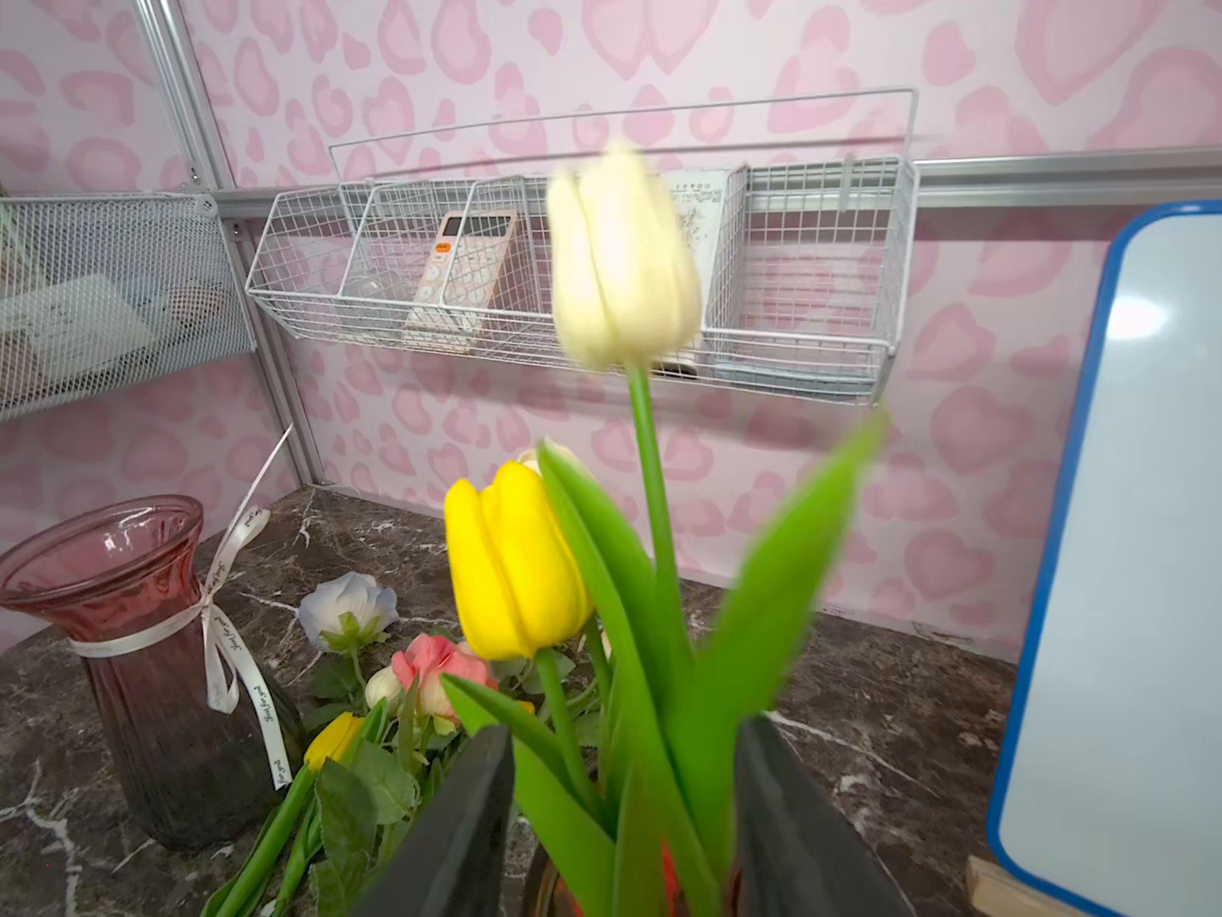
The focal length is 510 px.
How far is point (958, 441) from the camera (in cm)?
46.1
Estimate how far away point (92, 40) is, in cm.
56.8
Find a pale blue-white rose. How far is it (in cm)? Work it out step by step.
Position in the image: (347, 609)
Edges: (335, 579), (363, 645)
Span in pixels = √((363 - 335)² + (645 - 579)²) = 72 px
Physical span ≈ 6.6 cm
Depth = focal length · physical span / span in pixels = 510 · 6.6 / 72 = 46.8 cm
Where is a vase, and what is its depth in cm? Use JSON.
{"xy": [103, 578], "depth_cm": 27.9}
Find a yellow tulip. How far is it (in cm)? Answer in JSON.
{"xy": [347, 720], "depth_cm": 41.2}
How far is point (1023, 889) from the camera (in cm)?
24.7
